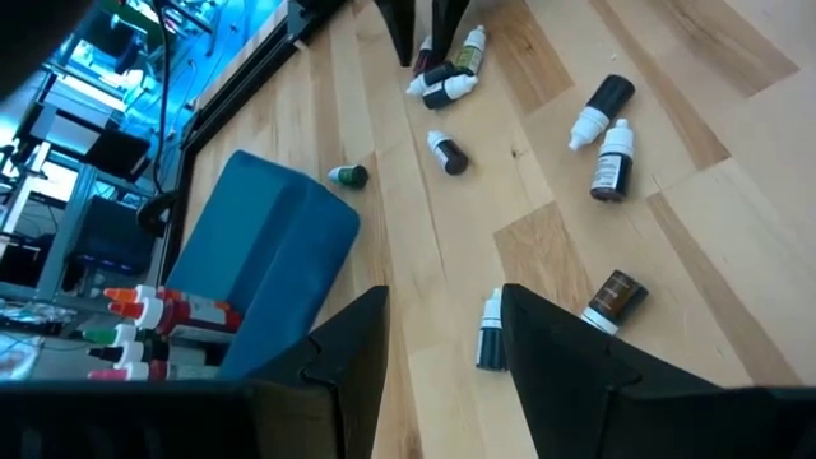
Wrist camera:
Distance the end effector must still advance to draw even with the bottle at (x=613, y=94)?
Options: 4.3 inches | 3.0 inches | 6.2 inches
6.2 inches
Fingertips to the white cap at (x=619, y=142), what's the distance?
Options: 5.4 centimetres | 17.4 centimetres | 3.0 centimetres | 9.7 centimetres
17.4 centimetres
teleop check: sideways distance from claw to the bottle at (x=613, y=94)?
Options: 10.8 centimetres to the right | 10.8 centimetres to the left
10.8 centimetres to the right
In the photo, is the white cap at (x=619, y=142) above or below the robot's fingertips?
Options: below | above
above
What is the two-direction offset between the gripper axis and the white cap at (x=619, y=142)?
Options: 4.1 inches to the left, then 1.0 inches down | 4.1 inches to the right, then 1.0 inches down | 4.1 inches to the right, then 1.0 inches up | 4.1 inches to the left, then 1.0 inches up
4.1 inches to the right, then 1.0 inches up
